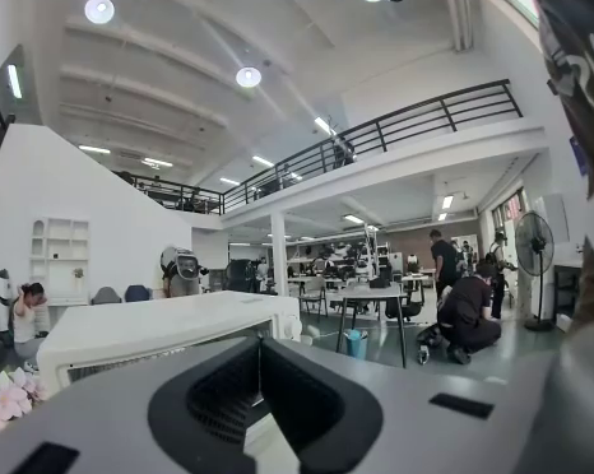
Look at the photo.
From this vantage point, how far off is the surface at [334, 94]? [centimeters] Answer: 505.6 cm
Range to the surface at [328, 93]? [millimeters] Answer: 5005 mm
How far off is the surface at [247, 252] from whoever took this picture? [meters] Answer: 8.472 m
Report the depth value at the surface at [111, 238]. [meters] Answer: 2.354 m
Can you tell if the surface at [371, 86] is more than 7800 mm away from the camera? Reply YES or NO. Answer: NO
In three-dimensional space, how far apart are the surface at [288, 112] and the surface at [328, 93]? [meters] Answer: 1.367 m
